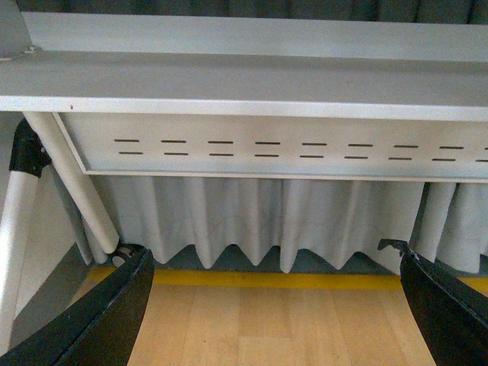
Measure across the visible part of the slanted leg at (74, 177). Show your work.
Actual size: about 3.8 cm
Opposite edges: (64, 184), (82, 173)
Apparent size = sqrt((82 - 64)^2 + (184 - 173)^2) = 21 px
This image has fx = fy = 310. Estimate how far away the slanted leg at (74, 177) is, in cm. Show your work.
Distance = focal length * actual size / apparent size = 310 * 3.8 / 21 = 56.1 cm
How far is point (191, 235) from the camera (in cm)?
81.7
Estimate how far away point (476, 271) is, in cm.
72.9
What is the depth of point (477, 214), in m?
0.72
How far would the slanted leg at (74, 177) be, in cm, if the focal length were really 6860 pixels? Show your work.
Distance = focal length * actual size / apparent size = 6860 * 3.8 / 21 = 1241.3 cm
